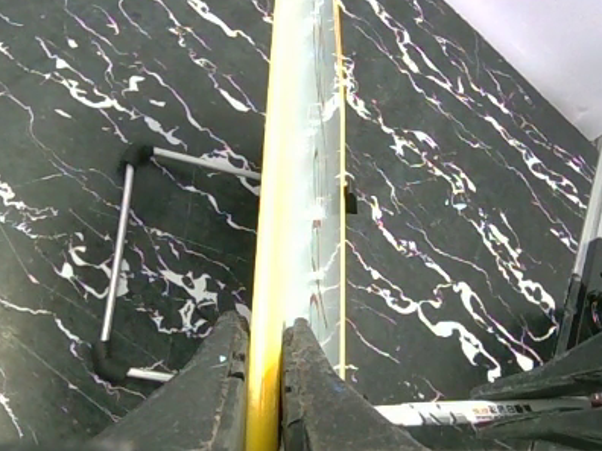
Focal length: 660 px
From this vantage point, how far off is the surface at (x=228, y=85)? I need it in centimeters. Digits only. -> 49.8
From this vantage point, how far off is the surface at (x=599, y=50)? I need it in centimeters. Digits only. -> 73.8
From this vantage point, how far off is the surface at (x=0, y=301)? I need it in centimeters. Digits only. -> 33.7
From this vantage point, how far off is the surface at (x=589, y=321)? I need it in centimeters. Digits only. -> 59.9
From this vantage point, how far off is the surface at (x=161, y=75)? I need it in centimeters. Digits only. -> 46.8
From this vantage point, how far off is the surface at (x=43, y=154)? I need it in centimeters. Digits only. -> 38.9
